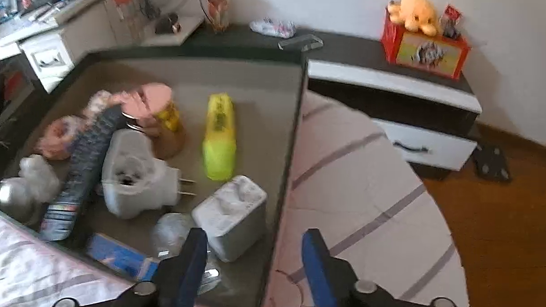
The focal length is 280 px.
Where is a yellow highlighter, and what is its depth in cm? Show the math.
Pixel: (219, 144)
Edge pixels: (205, 137), (235, 137)
Size in the image = 235 − 205 = 30 px
Actual size ≈ 2.6 cm
Distance = focal length × actual size / size in the image = 280 × 2.6 / 30 = 24.3 cm
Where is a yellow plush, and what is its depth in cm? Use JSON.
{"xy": [413, 12], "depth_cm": 72.0}
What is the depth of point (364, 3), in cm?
90.6
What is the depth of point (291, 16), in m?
1.04
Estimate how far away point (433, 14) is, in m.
0.70
